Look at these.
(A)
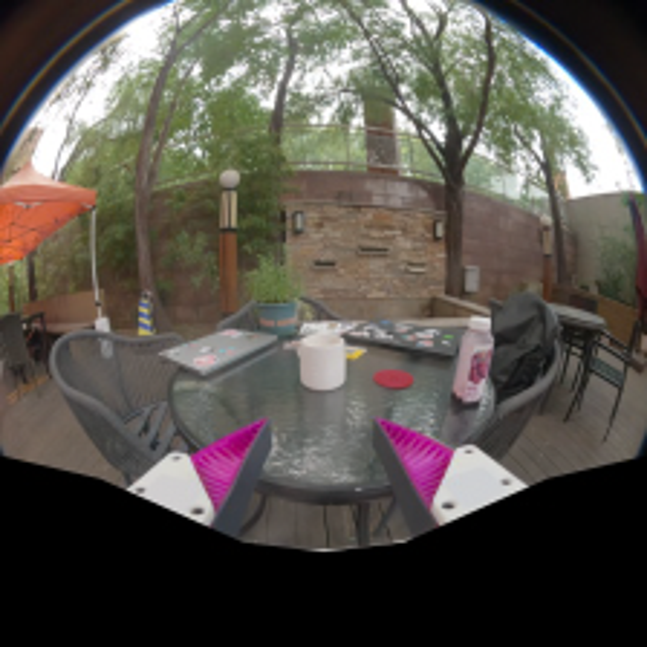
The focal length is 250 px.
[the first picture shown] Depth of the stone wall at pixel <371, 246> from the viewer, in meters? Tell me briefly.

Its depth is about 3.42 meters.

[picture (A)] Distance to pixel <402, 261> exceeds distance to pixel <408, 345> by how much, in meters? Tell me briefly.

The gap is 2.81 meters.

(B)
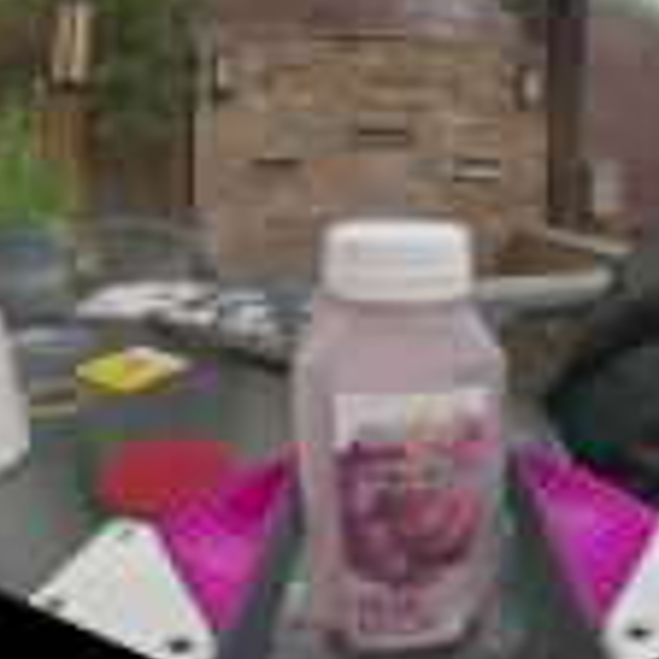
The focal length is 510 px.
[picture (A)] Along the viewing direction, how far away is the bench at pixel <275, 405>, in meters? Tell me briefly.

It's 0.43 meters away.

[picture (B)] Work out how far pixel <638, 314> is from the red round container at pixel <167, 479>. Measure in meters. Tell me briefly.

Around 0.46 meters.

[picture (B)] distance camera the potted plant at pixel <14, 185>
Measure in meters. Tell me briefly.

Estimated at 0.57 meters.

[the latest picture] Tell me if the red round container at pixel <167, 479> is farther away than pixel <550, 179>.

nope

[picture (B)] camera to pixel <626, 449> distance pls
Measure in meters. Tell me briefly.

Around 0.39 meters.

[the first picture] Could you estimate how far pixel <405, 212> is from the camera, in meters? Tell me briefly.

That's 3.32 meters.

